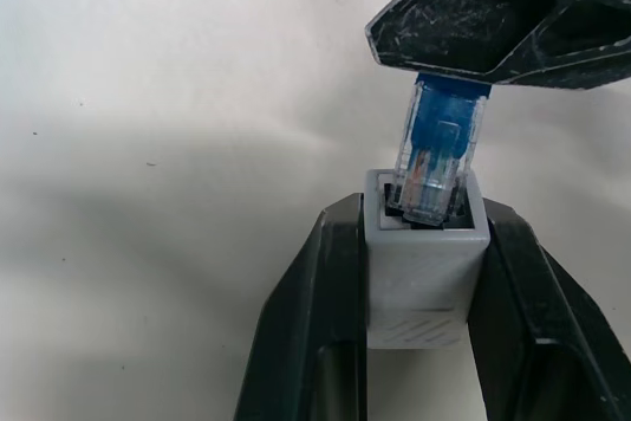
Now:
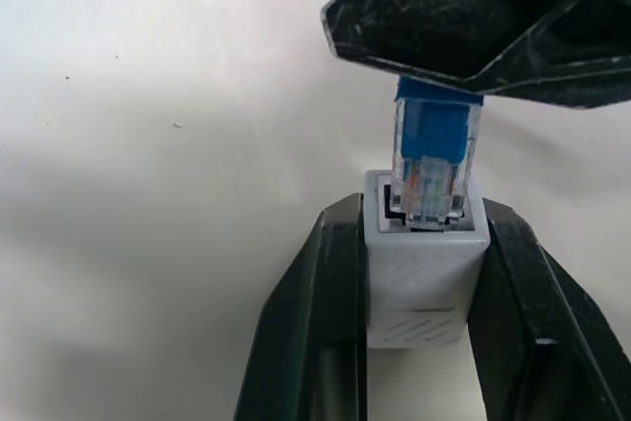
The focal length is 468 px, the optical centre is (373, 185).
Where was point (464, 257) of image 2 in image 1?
moved
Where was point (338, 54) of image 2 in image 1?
moved
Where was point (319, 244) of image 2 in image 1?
on the gripper
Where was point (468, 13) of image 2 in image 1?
moved
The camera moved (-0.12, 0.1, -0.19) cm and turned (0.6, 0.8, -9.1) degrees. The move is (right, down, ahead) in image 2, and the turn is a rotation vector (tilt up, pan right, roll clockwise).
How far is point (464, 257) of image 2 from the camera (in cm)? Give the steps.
Same point in image 1: it moved, so can't triangulate
Estimated depth ≈ 7.6 cm
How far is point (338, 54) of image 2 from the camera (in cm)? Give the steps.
Same point in image 1: it moved, so can't triangulate
Estimated depth ≈ 6.4 cm
